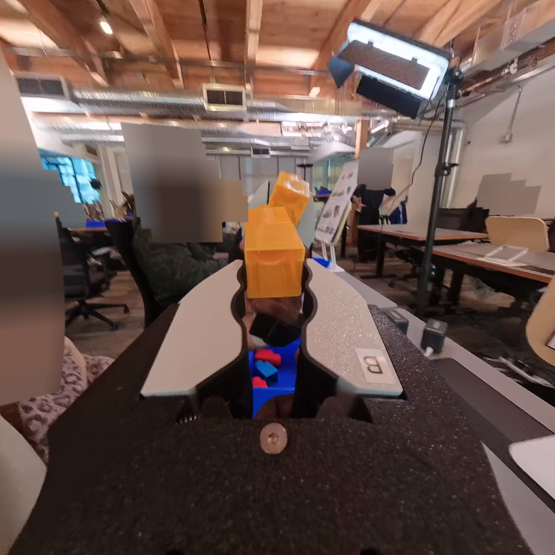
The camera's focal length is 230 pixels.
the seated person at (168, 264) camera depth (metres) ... 0.953
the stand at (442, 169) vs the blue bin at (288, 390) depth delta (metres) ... 0.320
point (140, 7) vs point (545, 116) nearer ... point (140, 7)
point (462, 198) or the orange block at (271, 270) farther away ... point (462, 198)
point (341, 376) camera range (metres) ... 0.067
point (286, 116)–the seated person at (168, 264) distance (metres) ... 4.536
